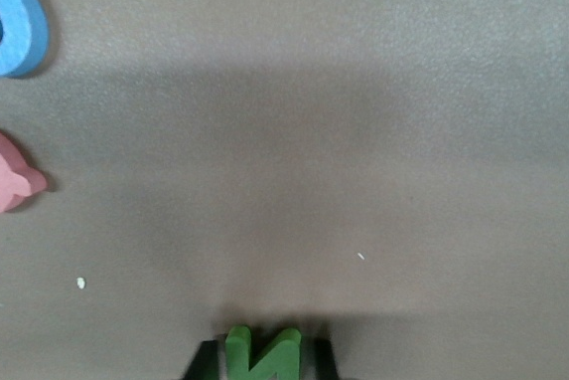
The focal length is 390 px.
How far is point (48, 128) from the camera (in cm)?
13.4
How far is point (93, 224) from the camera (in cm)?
14.5
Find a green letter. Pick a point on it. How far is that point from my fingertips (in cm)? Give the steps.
Where the fingertips would meet: at (265, 360), depth ≈ 16.4 cm
Green letter: at (280, 357), depth ≈ 14.3 cm
Forward = object depth − fingertip depth = 14.3 − 16.4 = -2.1 cm
Right of the fingertips ≈ 0.7 cm
Down from the fingertips ≈ -0.9 cm
Total distance = √(forward² + right² + down²) = √((-2.1)² + 0.7² + (-0.9)²) = 2.4 cm
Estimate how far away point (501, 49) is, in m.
0.113
